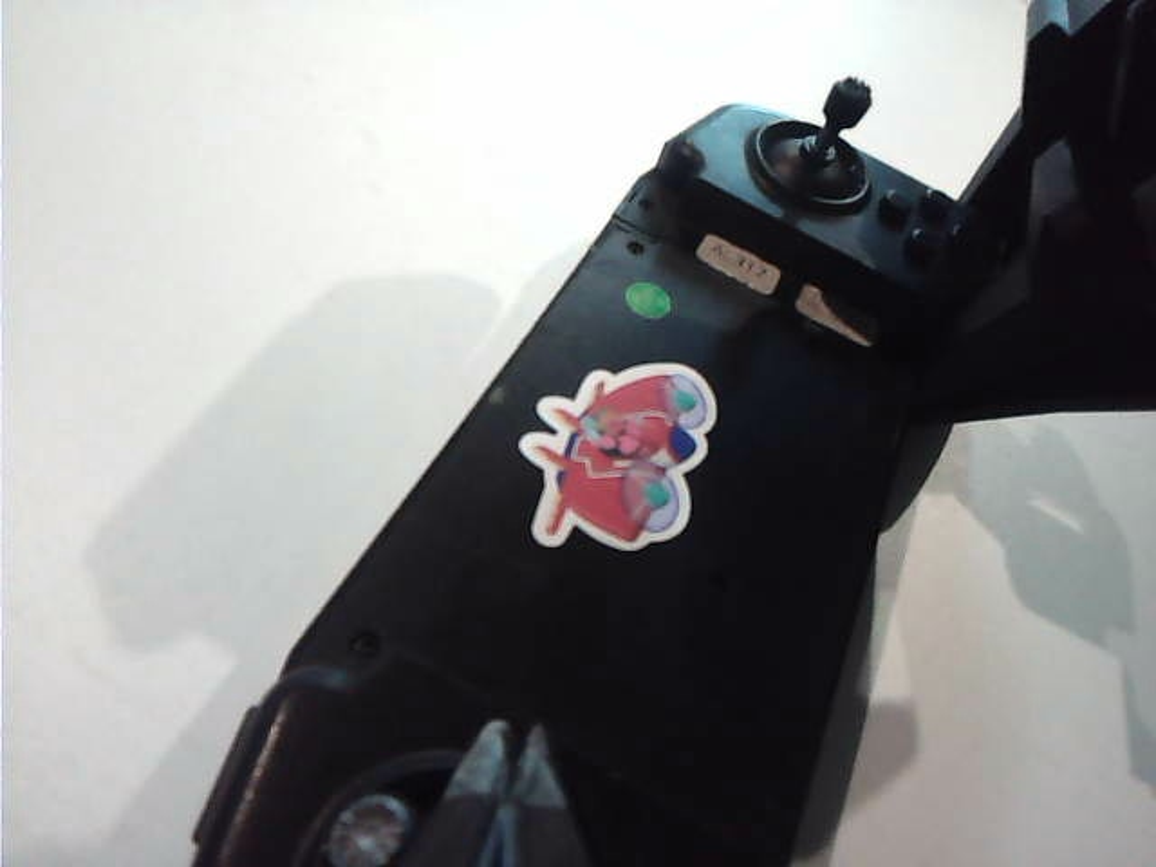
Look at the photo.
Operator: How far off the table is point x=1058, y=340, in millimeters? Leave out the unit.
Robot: 65
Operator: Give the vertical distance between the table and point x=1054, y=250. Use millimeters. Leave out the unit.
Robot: 78
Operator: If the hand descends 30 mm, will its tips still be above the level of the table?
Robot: yes
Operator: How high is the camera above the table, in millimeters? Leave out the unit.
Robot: 154
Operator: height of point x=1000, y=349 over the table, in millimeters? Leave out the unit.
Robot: 54
